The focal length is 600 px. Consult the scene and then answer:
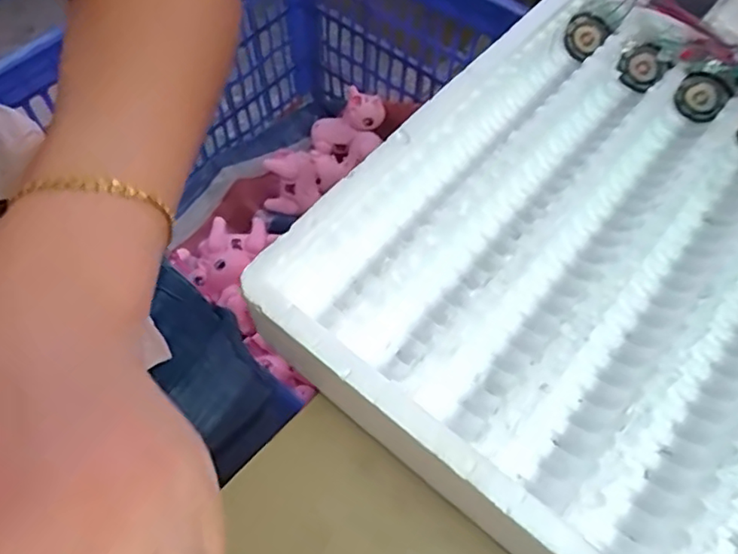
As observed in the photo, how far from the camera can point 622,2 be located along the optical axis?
30.5cm

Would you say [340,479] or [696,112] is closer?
[340,479]

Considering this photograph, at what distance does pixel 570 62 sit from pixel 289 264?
20.6 centimetres

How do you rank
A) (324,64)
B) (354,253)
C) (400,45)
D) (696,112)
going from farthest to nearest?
(324,64)
(400,45)
(696,112)
(354,253)

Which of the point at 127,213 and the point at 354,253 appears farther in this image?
the point at 354,253

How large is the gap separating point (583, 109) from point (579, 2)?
0.060 m

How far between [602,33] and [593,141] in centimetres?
6.2

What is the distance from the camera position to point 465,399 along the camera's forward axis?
0.231 meters

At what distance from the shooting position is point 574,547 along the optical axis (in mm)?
177

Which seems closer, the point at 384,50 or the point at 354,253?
the point at 354,253

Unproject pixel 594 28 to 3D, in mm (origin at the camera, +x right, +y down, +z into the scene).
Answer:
(116, -128, 310)

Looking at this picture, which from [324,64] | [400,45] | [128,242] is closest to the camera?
[128,242]

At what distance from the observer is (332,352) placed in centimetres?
20.4

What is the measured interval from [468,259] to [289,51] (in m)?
1.064

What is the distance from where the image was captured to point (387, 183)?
0.844 ft

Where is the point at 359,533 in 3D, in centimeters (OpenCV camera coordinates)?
(-0.3, 9.2, 21.7)

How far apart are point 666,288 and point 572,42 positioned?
14.8cm

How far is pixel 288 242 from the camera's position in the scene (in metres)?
0.226

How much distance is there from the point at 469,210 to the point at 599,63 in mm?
113

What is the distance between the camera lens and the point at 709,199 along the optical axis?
0.920ft

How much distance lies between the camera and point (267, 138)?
127.5 cm

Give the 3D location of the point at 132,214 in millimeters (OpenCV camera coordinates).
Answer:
(-80, -21, 204)

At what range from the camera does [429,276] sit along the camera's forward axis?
24.8 cm
